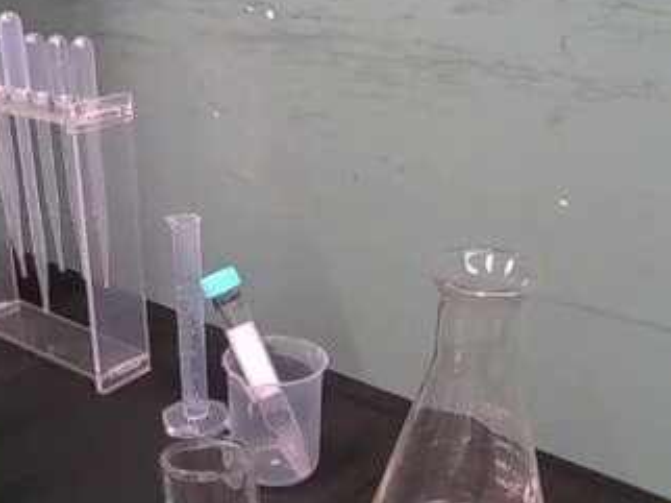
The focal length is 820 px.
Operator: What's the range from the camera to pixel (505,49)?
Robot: It's 0.728 metres away.
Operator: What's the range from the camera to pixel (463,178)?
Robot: It's 0.786 metres away.
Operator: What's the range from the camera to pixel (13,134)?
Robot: It's 0.554 metres away.
